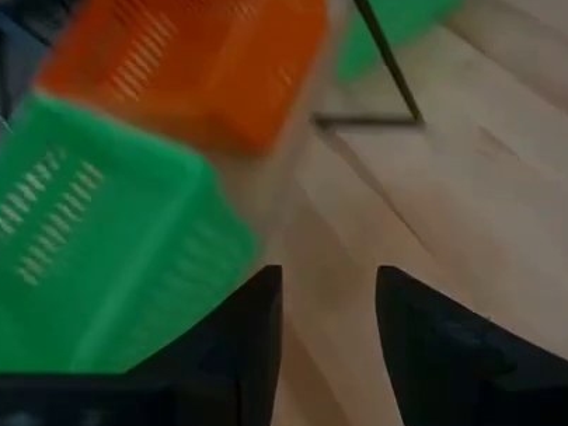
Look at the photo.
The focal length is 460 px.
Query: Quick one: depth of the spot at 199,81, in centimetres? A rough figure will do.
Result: 32 centimetres.
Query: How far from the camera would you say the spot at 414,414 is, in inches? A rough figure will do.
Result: 3 inches.
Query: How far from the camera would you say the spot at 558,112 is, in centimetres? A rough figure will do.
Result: 31 centimetres.
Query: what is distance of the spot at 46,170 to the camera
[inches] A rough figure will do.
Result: 10 inches.
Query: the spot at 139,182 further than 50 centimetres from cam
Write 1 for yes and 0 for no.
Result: 0
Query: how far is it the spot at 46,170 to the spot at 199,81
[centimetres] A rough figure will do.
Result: 12 centimetres.
